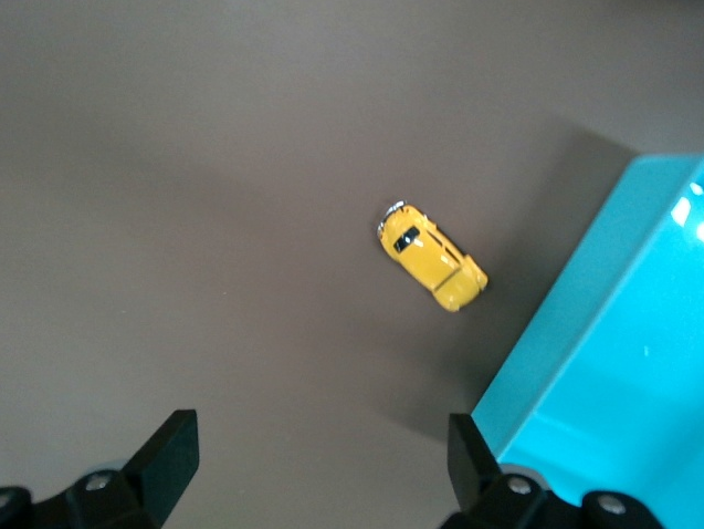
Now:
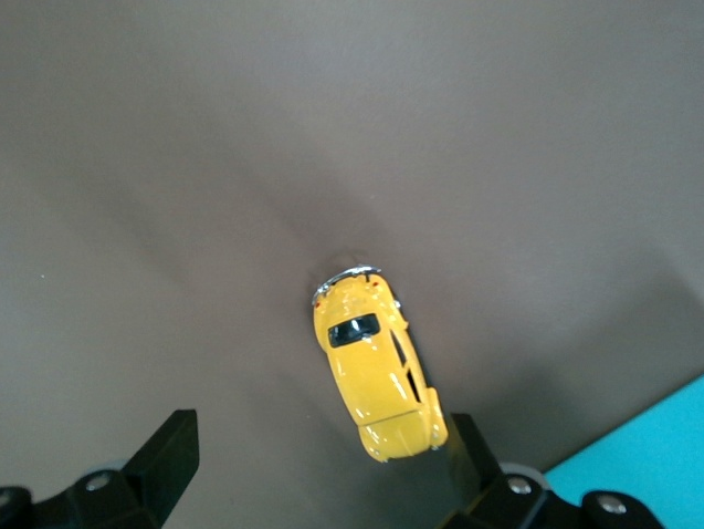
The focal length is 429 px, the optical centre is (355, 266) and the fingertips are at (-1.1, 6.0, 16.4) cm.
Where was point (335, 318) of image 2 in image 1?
[393, 238]
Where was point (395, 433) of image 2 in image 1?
[456, 288]
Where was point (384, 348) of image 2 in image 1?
[427, 241]
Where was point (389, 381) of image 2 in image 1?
[440, 260]
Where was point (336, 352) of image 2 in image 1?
[402, 256]
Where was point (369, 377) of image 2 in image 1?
[427, 262]
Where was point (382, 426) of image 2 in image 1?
[447, 287]
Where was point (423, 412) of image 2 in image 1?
[466, 269]
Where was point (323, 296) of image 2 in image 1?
[382, 231]
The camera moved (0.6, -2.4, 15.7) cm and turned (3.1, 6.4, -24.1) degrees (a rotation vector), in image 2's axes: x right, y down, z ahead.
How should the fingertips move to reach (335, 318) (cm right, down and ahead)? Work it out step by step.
In image 1: (393, 238)
Lens distortion: small
With the camera's turn undone = (393, 238) rotated by (-3.1, -6.4, 24.1) degrees = (350, 269)
Shift in y = 269 − 318 = -49 px
Pixels from centre = 269 − 266 = 3 px
Depth = (focal length × move down − pixels from centre × move ahead) ÷ shift = (429 × (-2.4) − 3 × 15.7) ÷ (-49) = (-1029.6 − 47.1) ÷ (-49) = -1076.7 ÷ (-49) = 22.0 cm
Right of the camera = (x − centre x) × depth ÷ focal length = (335 − 355) × 22.0 ÷ 429 = -1.0 cm
Down from the camera = (y − centre y) × depth ÷ focal length = (318 − 266) × 22.0 ÷ 429 = 2.7 cm
Offset = (right, down, depth) − fingertips = (-1.0, 2.7, 22.0) − (-1.1, 6.0, 16.4) = (0.1, -3.3, 5.6) cm
Would the fingertips close on that exact spot? no
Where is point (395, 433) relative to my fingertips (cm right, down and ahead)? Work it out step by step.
In image 1: (456, 288)
Lens distortion: small
With the camera's turn undone = (456, 288) rotated by (-3.1, -6.4, 24.1) degrees = (386, 339)
Shift in y = 339 − 433 = -94 px
Pixels from centre = 339 − 266 = 73 px
Depth = (focal length × move down − pixels from centre × move ahead) ÷ shift = (429 × (-2.4) − 73 × 15.7) ÷ (-94) = (-1029.6 − 1146.1) ÷ (-94) = -2175.7 ÷ (-94) = 23.1 cm
Right of the camera = (x − centre x) × depth ÷ focal length = (395 − 355) × 23.1 ÷ 429 = 2.2 cm
Down from the camera = (y − centre y) × depth ÷ focal length = (433 − 266) × 23.1 ÷ 429 = 9.0 cm
Offset = (right, down, depth) − fingertips = (2.2, 9.0, 23.1) − (-1.1, 6.0, 16.4) = (3.3, 3.0, 6.7) cm
Would the fingertips close on that exact spot? no
